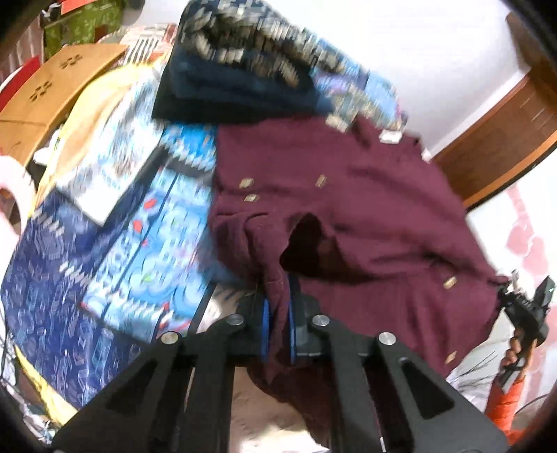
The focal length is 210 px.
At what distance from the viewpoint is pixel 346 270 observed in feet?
0.62

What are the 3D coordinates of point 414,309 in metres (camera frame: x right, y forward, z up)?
(0.134, 0.167, -0.084)

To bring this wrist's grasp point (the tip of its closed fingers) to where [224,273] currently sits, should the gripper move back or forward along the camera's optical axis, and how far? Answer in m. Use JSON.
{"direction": "forward", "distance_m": 0.064}

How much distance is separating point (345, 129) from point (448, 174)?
6.762 feet

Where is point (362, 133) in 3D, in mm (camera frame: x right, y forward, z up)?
(143, 318, 153)

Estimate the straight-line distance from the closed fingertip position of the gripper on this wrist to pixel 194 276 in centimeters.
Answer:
10.0

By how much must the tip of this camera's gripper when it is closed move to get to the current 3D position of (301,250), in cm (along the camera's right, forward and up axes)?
(2.1, 5.8, 1.1)

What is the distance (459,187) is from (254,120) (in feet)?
7.12

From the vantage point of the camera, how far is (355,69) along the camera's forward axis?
580 millimetres

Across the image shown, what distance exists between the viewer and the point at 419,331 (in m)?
0.15

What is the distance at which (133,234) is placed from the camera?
0.20 metres

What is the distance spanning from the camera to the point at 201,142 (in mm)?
266

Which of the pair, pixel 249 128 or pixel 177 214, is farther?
pixel 249 128

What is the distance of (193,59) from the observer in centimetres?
16.9

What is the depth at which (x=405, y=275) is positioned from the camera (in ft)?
0.64

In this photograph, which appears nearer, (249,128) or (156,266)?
(156,266)

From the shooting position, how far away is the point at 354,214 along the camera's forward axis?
0.684ft

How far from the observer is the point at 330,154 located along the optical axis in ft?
0.88

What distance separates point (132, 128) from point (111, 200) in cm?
10.4

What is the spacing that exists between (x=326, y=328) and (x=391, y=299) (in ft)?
0.48

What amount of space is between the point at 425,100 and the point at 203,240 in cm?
207.9

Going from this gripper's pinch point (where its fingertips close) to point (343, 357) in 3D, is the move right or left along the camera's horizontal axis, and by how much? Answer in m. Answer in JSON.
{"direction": "right", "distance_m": 0.021}

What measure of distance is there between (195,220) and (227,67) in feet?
0.60

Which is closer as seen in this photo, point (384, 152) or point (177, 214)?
point (177, 214)

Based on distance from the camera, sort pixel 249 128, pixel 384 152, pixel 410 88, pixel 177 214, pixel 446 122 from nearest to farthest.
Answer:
1. pixel 177 214
2. pixel 249 128
3. pixel 384 152
4. pixel 410 88
5. pixel 446 122

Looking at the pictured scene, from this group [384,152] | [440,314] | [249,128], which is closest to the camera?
[440,314]

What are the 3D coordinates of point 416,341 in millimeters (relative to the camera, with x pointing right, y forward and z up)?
(127, 144, -109)
